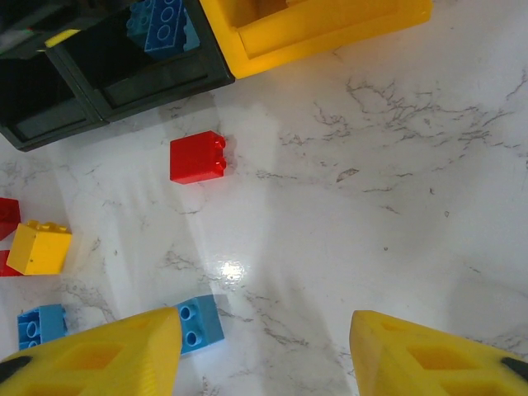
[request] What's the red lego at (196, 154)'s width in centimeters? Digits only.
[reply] 4.1
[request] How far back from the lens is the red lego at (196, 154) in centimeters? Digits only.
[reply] 23.6
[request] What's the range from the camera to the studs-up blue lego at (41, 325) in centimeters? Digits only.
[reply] 26.6
